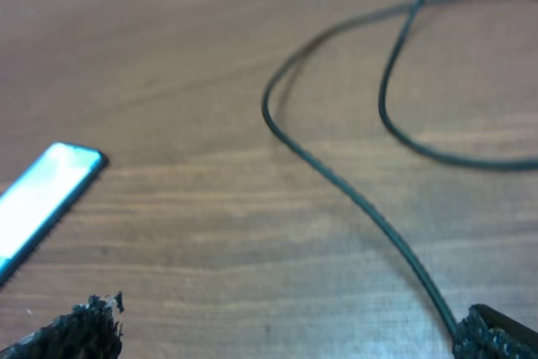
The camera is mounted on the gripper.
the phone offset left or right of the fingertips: Left: 0.218m
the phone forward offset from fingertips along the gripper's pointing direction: 0.148m
